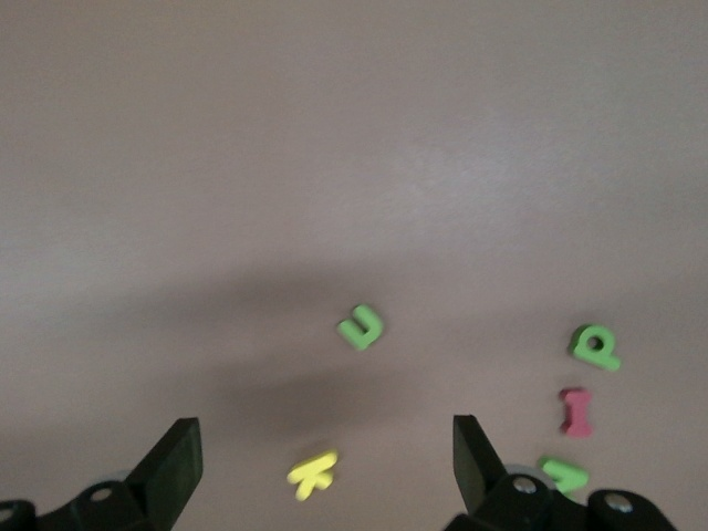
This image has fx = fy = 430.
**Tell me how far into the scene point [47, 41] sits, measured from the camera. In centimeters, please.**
Roughly 28.2 centimeters

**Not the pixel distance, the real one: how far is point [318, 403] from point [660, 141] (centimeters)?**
Roughly 28.8 centimeters

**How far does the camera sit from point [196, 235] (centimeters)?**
Roughly 28.9 centimeters

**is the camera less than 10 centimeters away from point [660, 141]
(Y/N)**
N

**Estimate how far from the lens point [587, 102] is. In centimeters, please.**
Roughly 27.7 centimeters

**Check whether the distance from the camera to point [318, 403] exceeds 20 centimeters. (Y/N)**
Y

